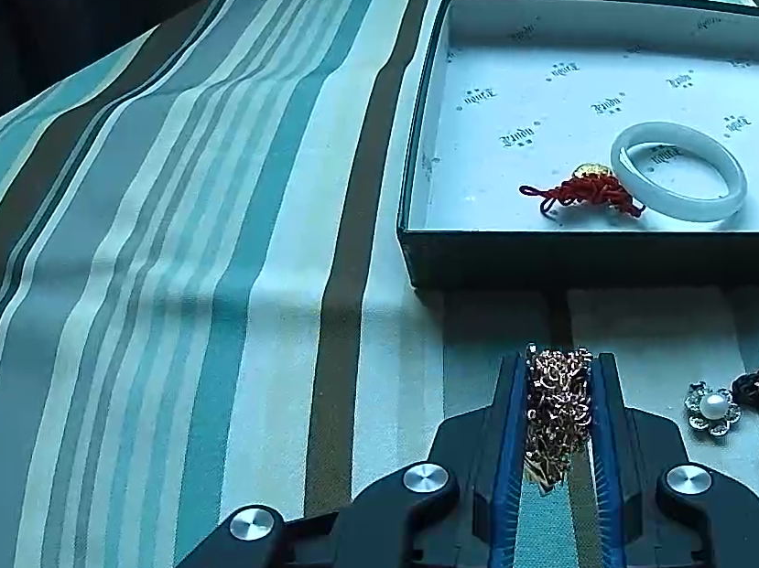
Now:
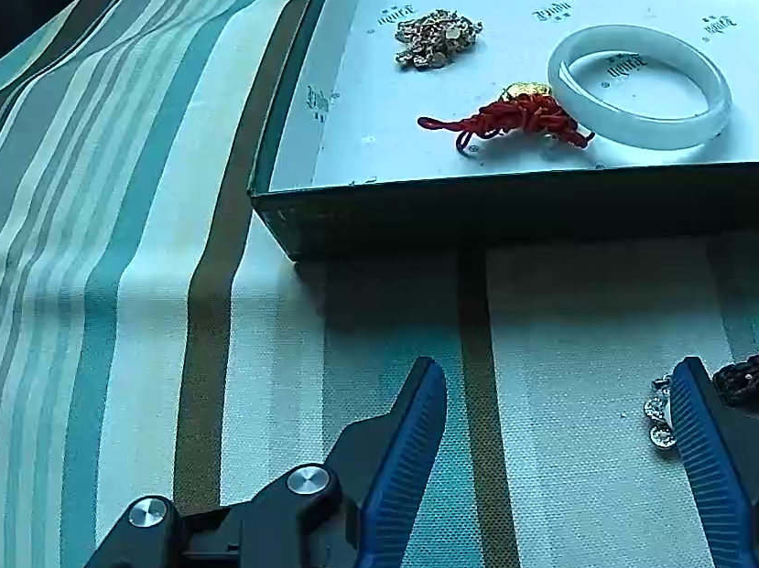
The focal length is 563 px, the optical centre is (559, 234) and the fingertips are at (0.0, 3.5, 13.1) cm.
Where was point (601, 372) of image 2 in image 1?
[652, 376]
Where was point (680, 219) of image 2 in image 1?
[709, 272]
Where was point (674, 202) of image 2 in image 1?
[704, 260]
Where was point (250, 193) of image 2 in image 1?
[400, 230]
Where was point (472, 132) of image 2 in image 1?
[555, 199]
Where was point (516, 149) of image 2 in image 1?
[586, 215]
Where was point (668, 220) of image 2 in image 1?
[700, 272]
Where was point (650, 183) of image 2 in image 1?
[686, 245]
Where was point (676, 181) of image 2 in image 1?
[705, 244]
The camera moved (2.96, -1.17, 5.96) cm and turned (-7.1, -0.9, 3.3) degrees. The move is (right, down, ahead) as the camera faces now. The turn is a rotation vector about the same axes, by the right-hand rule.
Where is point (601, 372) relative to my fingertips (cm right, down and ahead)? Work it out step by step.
Same point in image 1: (652, 376)
Lens distortion: small
Without the rotation = (652, 376) rotated by (7.1, 0.9, -3.3) degrees = (665, 298)
Shift in y = 298 − 372 = -74 px
Pixels from centre = 298 − 234 = 64 px
Depth = (focal length × move down − pixels from centre × move ahead) ÷ shift = (563 × (-1.17) − 64 × 5.96) ÷ (-74) = (-658.71 − 381.44) ÷ (-74) = -1040.15 ÷ (-74) = 14.1 cm
Right of the camera = (x − centre x) × depth ÷ focal length = (601 − 559) × 14.1 ÷ 563 = 1.1 cm
Down from the camera = (y − centre y) × depth ÷ focal length = (372 − 234) × 14.1 ÷ 563 = 3.5 cm
From the fingertips = (right, down, depth) − fingertips = (1.1, 3.5, 14.1) − (0.0, 3.5, 13.1) = (1.1, 0.0, 1.0) cm
Between the fingers? maybe
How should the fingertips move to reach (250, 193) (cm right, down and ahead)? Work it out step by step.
Same point in image 1: (400, 230)
Lens distortion: too large to triangulate
Estimated depth ≈ 13.7 cm
Right of the camera ≈ -8.5 cm
Down from the camera ≈ -1.1 cm
From the fingertips = (right, down, depth) − fingertips = (-8.5, -1.1, 13.7) − (0.0, 3.5, 13.1) = (-8.5, -4.6, 0.6) cm
Between the fingers? no
